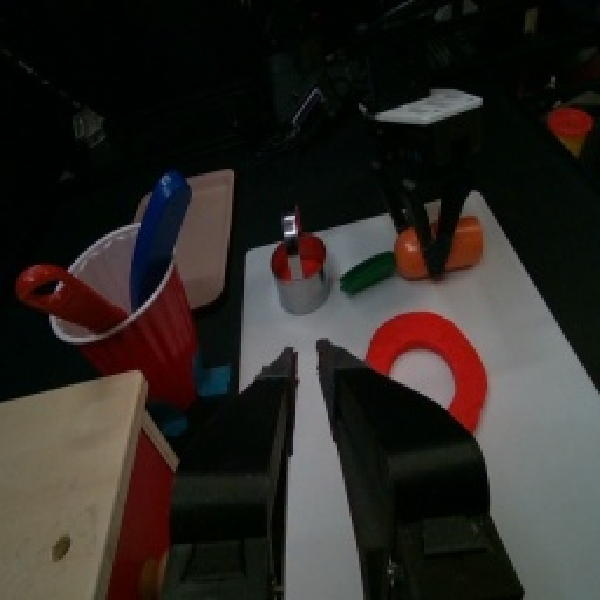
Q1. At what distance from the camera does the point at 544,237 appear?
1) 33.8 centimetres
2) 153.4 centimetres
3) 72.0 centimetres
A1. 1)

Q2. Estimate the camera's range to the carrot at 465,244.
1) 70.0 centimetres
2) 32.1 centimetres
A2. 2)

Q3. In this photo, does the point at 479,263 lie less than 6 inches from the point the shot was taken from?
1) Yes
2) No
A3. 2)

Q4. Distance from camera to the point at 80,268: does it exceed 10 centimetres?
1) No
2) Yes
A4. 2)

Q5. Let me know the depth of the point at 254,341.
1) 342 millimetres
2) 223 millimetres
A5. 1)

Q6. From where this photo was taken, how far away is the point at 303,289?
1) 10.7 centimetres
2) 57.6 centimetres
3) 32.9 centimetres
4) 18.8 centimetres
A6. 3)

